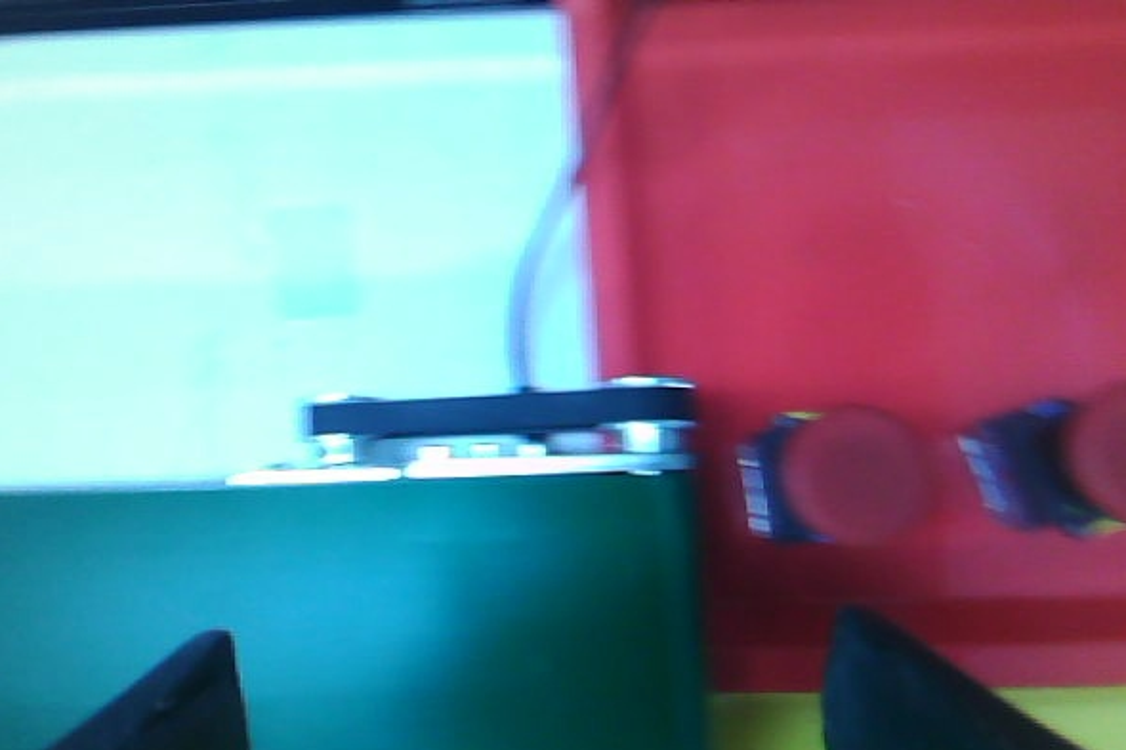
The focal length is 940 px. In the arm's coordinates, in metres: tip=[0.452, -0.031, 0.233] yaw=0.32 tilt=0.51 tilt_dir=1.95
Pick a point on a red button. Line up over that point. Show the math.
Red button: at (855, 466)
Going straight down, the gripper lands at: (563, 632)
Error right in the image ≈ 0.078 m
Error up in the image ≈ 0.043 m
Image right, in the arm's axes = (cos(yaw), sin(yaw)) = (cos(0.32), sin(0.32)) = (0.949, 0.315)
Image up, in the arm's axes = (-sin(yaw), cos(yaw)) = (-0.315, 0.949)
Move = error right × image right + error up × image up = 0.078 × (0.949, 0.315) + 0.043 × (-0.315, 0.949) = (0.060, 0.065) m
Target = tip + move = (0.452, -0.031) + (0.060, 0.065) = (0.512, 0.034) m
Distance to move = √(0.060² + 0.065²) = 0.088 m
Lined up to begin with (within 0.02 m)? 0.088 ≥ 0.02, so no
